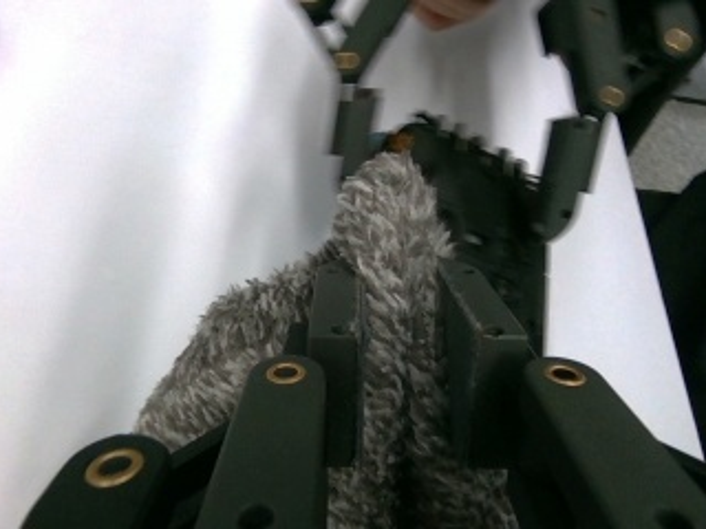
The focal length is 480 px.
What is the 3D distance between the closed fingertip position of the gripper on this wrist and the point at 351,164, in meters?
0.057

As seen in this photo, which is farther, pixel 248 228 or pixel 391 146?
pixel 248 228

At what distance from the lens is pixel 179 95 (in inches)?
8.55

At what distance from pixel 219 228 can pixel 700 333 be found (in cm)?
26.8

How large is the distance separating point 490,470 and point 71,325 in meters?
0.153

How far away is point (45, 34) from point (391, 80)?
0.165 meters

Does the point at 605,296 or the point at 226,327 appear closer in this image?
the point at 226,327

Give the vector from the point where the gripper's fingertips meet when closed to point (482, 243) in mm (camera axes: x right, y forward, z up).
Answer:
(31, 38, 14)

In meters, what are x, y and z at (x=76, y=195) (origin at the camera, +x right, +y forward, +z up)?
(-0.111, 0.191, 0.028)

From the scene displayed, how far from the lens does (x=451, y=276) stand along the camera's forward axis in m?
0.091

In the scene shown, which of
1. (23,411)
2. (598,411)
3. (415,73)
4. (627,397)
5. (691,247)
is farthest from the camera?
(691,247)

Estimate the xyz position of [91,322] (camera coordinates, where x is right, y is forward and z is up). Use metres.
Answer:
(-0.094, 0.171, -0.021)

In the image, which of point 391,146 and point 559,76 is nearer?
point 391,146

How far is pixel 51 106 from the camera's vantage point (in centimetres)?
20.7

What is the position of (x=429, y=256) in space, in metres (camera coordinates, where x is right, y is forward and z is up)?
(0.015, 0.096, 0.002)

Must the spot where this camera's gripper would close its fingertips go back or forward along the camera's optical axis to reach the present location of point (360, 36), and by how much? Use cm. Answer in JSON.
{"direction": "forward", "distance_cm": 3.4}

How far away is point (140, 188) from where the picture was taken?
195 mm

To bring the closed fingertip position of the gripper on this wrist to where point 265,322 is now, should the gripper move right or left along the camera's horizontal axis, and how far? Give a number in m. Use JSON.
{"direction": "left", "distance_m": 0.027}

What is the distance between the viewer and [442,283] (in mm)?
92

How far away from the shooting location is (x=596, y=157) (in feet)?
0.480

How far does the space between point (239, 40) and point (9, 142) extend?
0.112 metres

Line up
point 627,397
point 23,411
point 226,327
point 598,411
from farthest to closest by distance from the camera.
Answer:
point 627,397 > point 23,411 > point 226,327 > point 598,411

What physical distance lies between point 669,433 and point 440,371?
14.2cm

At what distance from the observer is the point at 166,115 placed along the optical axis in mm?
212

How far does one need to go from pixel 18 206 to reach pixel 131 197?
42 millimetres

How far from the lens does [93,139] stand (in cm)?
20.2

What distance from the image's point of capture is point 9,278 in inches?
6.85
